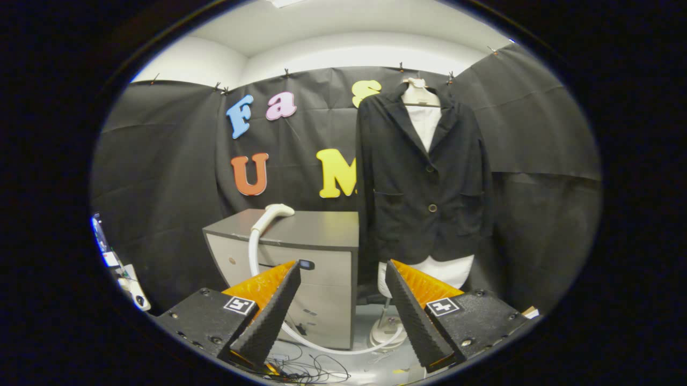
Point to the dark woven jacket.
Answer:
(421, 177)

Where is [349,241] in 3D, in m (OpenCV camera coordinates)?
(0.003, 0.129, 0.420)

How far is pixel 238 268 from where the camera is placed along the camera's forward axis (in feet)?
1.463

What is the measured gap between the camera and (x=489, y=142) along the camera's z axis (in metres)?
0.583

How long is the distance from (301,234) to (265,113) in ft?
3.028

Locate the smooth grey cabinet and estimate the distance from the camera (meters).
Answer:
(300,228), 0.513 meters

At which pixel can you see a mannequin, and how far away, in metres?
[421, 116], 0.446 metres

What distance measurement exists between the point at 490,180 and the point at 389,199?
37.0 centimetres

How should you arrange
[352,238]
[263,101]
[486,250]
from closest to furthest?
[352,238] → [486,250] → [263,101]

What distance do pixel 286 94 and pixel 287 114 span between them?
0.176 metres

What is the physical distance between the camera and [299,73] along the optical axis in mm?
817

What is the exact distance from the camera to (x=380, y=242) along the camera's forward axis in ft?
1.585

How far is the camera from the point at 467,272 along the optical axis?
0.421 metres

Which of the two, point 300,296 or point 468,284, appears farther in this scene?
point 468,284

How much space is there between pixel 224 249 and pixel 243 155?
0.755 m

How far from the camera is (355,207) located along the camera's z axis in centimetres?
102.2

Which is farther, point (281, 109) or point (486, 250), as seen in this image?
point (281, 109)

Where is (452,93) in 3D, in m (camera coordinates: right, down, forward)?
(0.738, -0.837, 0.822)

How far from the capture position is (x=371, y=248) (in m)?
0.532

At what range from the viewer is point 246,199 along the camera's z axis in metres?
1.007
